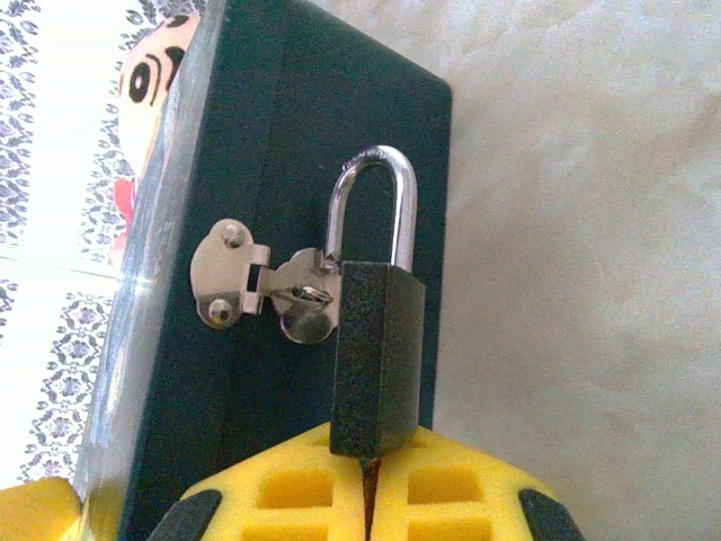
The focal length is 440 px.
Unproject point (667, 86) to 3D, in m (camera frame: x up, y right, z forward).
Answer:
(0.038, 0.062, 0.088)

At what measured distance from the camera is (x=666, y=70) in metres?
0.09

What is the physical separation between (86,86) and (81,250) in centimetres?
33.3

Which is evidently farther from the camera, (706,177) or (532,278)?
(532,278)

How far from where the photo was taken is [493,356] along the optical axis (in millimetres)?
110

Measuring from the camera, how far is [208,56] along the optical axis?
0.11 m

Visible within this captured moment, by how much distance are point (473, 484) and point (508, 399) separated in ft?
0.13

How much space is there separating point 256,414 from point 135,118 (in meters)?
0.22

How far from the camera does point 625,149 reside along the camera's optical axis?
0.305 ft

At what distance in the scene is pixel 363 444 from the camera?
0.210ft

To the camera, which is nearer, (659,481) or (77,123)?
(659,481)

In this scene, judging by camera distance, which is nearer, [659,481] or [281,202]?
[659,481]

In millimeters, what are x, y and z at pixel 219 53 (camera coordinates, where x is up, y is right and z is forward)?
(50, -32, 99)

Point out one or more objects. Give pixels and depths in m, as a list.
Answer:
- hasp [265, 283]: 0.096 m
- blue tin [283, 135]: 0.105 m

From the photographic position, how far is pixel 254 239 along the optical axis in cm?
9.8

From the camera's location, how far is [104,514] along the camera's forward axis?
9.7cm

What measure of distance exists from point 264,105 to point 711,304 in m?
0.10

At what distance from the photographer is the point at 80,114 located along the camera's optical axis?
0.49 meters
